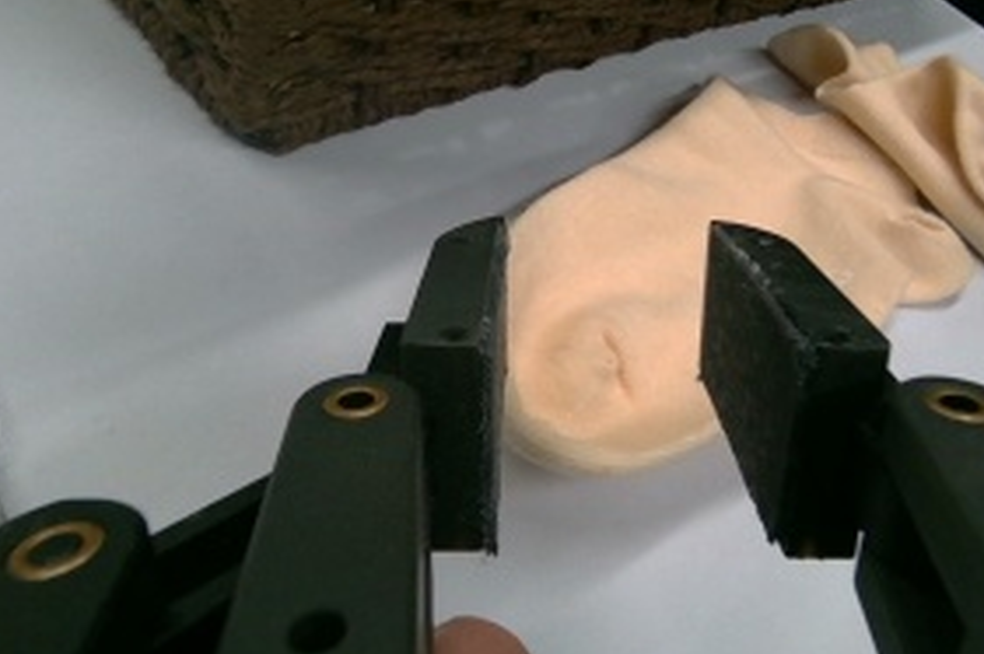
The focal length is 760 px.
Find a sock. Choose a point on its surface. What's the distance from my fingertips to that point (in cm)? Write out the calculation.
Where the fingertips would meet: pixel (598, 286), depth ~ 11.2 cm
Sock: pixel (978, 159), depth ~ 23.9 cm
Ahead = object depth - fingertip depth = 23.9 - 11.2 = 12.7 cm
Right of the fingertips ~ 13.2 cm
Down from the fingertips ~ -3.8 cm
Total distance = sqrt(ahead**2 + right**2 + down**2) = sqrt(12.7**2 + 13.2**2 + (-3.8)**2) = 18.7 cm
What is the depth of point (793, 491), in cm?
7.8
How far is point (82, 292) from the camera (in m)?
0.135
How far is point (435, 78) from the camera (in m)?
0.191
